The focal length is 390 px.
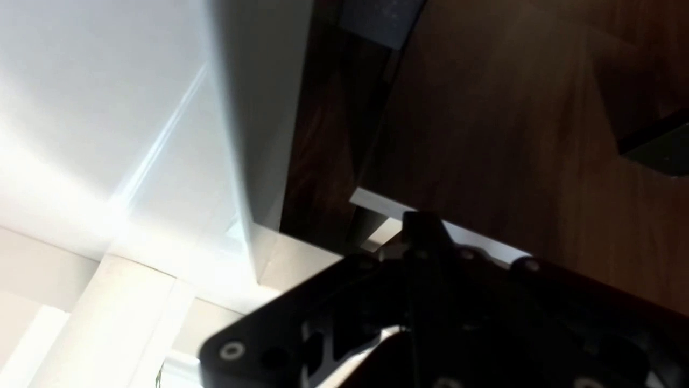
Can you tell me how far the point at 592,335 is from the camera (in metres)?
0.10

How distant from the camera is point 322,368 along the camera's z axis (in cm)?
10.5

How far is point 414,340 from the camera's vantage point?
8.1 cm

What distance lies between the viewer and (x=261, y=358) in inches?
3.35

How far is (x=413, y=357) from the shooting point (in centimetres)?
7.6

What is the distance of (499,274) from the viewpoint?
0.12 metres

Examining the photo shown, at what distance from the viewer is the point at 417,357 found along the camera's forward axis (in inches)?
2.94

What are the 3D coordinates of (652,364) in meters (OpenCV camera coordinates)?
(0.072, 0.040, 0.093)

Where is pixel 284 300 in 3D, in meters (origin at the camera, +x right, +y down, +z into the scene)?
(-0.016, 0.027, 0.103)

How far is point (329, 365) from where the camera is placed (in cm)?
10.9

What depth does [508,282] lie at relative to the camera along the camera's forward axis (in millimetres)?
104

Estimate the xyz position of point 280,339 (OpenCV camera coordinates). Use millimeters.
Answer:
(-15, 32, 89)
